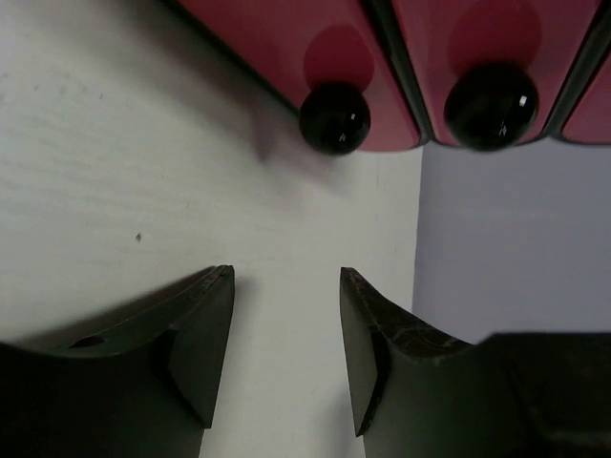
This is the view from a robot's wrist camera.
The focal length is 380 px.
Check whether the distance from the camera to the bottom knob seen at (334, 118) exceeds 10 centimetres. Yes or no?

yes

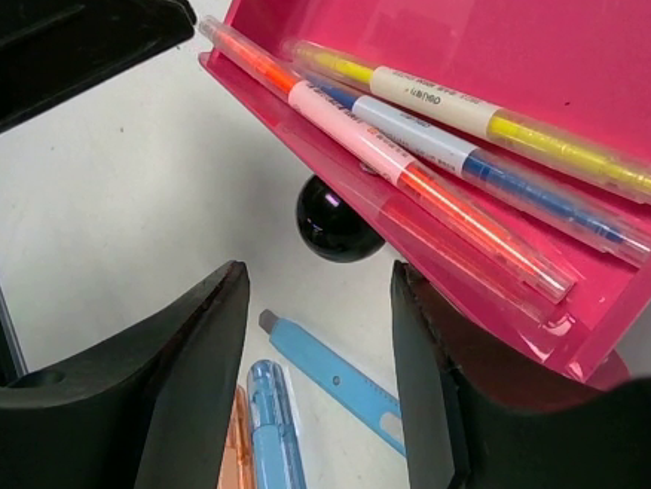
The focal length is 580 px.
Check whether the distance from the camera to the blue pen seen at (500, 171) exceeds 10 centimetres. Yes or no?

yes

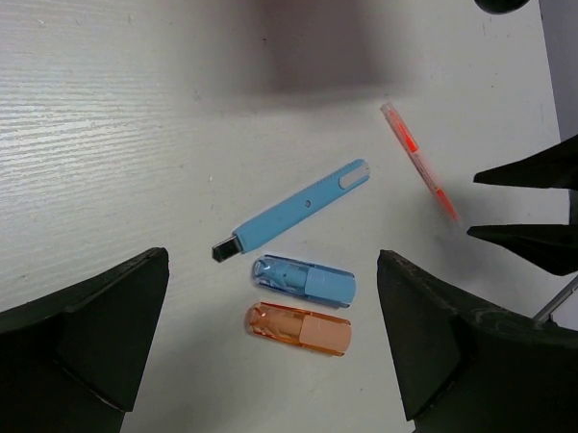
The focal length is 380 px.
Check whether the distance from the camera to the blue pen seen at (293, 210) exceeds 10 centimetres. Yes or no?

yes

